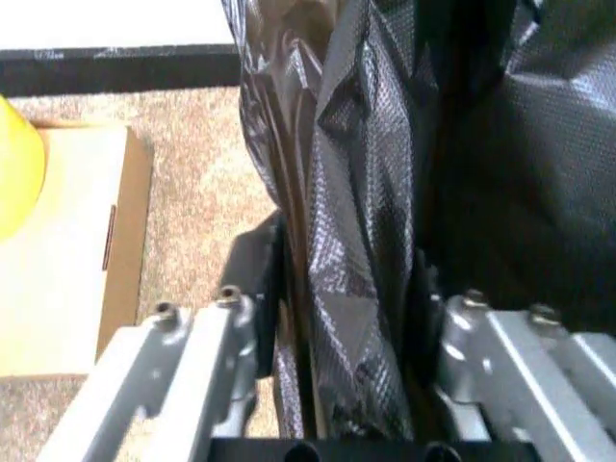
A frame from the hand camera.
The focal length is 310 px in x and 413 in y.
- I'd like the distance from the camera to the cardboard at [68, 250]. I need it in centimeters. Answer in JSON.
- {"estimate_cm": 27.5}
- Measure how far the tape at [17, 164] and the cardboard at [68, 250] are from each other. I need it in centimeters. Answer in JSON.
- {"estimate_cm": 7.6}
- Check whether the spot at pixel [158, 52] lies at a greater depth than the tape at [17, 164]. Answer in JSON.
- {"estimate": true}
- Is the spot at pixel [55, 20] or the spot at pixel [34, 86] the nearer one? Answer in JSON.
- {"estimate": "spot at pixel [55, 20]"}
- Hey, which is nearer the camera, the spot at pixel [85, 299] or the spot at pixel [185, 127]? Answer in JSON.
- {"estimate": "spot at pixel [85, 299]"}
